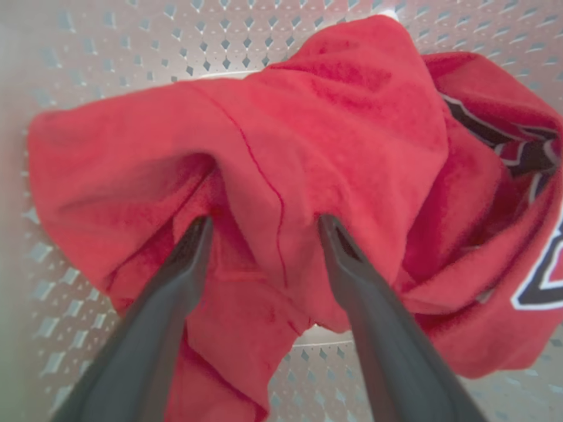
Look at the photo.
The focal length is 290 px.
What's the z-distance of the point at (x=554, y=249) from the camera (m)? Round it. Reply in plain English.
The point at (x=554, y=249) is at a depth of 0.09 m.
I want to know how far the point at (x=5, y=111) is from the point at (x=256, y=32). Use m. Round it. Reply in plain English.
From the point at (x=5, y=111) to the point at (x=256, y=32) it is 0.11 m.
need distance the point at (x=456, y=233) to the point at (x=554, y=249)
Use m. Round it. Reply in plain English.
The real-world distance between the point at (x=456, y=233) and the point at (x=554, y=249) is approximately 0.03 m.
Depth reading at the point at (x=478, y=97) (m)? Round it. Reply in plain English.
Relative to the camera, the point at (x=478, y=97) sits at a depth of 0.13 m.
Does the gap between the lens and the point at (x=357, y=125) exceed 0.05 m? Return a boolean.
True
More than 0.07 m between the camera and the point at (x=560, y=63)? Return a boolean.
True
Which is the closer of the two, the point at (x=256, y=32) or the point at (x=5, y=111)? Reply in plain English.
Weighing the point at (x=256, y=32) against the point at (x=5, y=111) for camera distance, the nearer is the point at (x=5, y=111).
